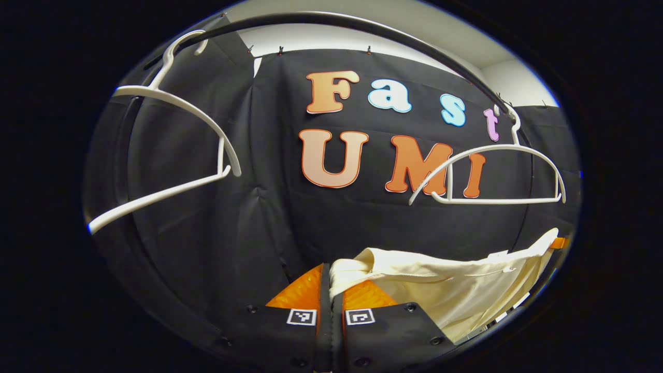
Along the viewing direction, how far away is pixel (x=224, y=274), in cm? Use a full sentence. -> Looking through the camera, pixel (x=224, y=274) is about 54.4 cm away.
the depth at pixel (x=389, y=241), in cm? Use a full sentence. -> The distance from the camera to pixel (x=389, y=241) is 82.2 cm.
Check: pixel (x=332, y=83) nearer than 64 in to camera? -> yep
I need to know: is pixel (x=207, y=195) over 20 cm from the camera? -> yep
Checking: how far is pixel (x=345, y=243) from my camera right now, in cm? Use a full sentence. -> From the lens, pixel (x=345, y=243) is about 86.8 cm away.
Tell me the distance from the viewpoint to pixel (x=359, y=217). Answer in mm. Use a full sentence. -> The camera is separated from pixel (x=359, y=217) by 827 mm.
